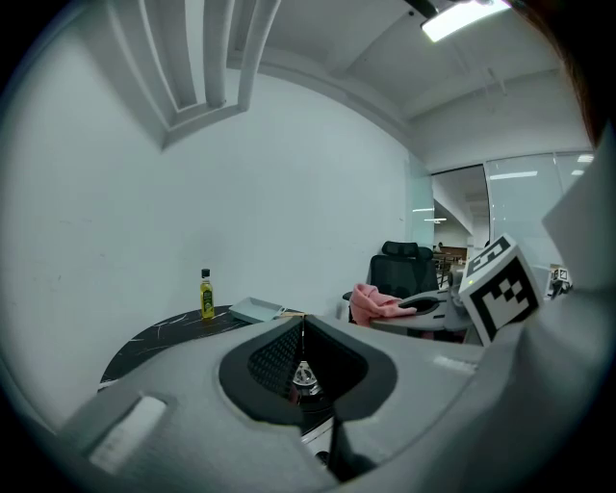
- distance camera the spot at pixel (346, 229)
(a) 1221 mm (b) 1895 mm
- (a) 1221 mm
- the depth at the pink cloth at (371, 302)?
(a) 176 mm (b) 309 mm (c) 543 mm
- (a) 176 mm
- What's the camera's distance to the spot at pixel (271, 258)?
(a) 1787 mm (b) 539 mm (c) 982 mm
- (c) 982 mm
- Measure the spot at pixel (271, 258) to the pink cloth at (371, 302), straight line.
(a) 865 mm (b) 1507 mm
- (a) 865 mm
